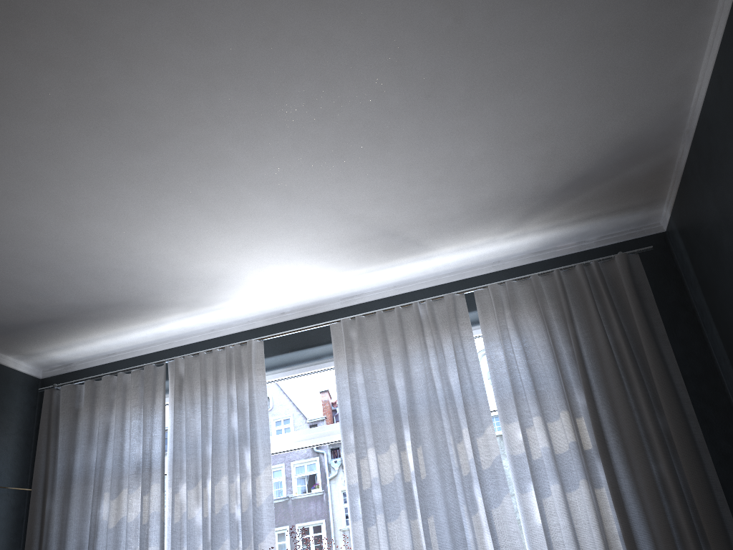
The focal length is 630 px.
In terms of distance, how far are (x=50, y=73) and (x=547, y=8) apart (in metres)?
1.76

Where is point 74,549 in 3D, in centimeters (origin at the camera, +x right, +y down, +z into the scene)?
(-172, 156, 374)

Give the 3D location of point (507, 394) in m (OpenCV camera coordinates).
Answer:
(0.76, 0.59, 3.42)

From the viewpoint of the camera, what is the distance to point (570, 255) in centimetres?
383

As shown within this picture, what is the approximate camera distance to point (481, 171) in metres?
3.06

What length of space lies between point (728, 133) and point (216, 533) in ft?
10.4

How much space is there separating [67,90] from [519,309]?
8.07 ft

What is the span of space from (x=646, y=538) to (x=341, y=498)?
1.70 meters

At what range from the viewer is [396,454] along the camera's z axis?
347 centimetres

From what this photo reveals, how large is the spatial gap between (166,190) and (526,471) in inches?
88.1

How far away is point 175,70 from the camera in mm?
2274

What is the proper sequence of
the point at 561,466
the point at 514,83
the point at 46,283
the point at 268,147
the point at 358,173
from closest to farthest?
the point at 514,83
the point at 268,147
the point at 358,173
the point at 561,466
the point at 46,283

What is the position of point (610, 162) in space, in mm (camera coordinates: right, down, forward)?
(1203, -604, 3122)

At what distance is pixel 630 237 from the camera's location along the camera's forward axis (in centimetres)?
376

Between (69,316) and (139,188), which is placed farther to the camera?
(69,316)

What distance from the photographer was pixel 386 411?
141 inches

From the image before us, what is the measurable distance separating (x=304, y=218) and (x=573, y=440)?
70.0 inches

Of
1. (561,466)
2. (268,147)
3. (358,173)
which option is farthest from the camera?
(561,466)

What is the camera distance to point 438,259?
12.5ft

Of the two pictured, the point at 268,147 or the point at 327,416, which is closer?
the point at 268,147

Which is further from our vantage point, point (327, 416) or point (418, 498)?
point (327, 416)

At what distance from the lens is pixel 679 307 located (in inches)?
139

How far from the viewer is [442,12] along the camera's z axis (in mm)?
2194
